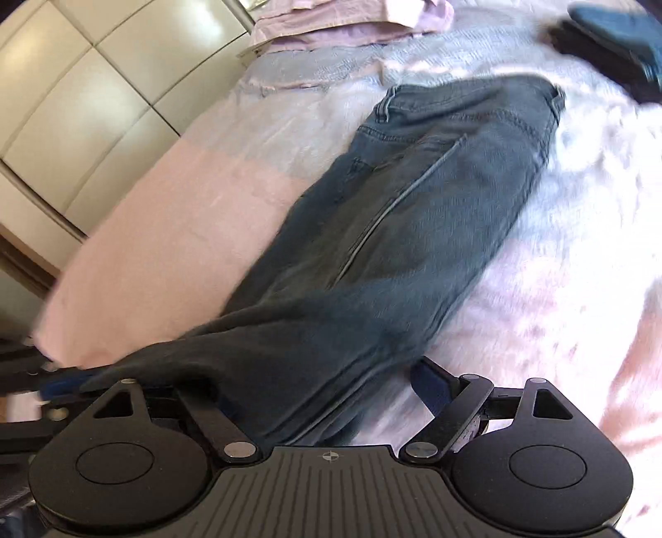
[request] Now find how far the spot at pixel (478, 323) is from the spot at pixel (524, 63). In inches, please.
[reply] Approximately 19 in
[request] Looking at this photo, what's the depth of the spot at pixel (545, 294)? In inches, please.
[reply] Approximately 8 in
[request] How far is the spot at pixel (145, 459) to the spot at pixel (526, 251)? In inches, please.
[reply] Approximately 11 in
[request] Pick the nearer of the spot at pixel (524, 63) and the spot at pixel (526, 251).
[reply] The spot at pixel (526, 251)
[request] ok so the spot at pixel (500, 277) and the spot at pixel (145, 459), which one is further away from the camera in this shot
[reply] The spot at pixel (500, 277)
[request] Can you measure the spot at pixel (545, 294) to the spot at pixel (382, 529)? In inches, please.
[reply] Approximately 9 in
